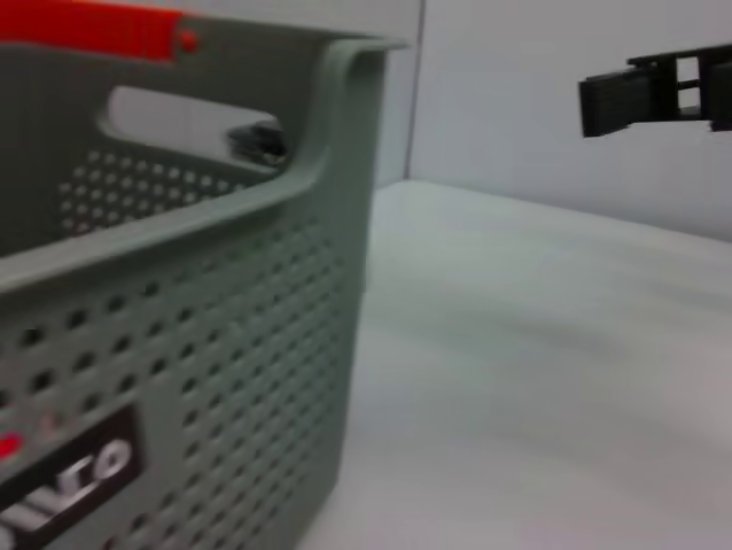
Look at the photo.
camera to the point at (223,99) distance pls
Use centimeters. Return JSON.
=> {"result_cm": 31.4}
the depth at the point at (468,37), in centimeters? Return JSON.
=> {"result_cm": 79.4}
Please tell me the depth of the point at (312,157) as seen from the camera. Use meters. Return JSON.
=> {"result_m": 0.200}
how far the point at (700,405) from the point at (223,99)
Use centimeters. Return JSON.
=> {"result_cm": 32.3}
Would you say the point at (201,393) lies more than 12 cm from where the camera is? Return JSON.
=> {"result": true}
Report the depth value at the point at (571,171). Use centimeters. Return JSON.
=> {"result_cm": 79.7}
